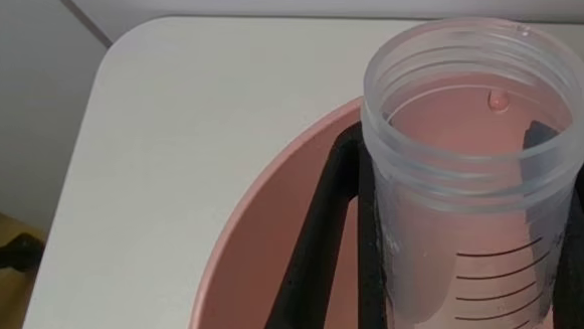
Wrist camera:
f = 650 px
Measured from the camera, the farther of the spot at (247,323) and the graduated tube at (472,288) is the spot at (247,323).
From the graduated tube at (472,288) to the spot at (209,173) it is 18.3 cm.
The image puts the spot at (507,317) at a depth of 10.5 cm.
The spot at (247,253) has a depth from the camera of 18.0 cm.
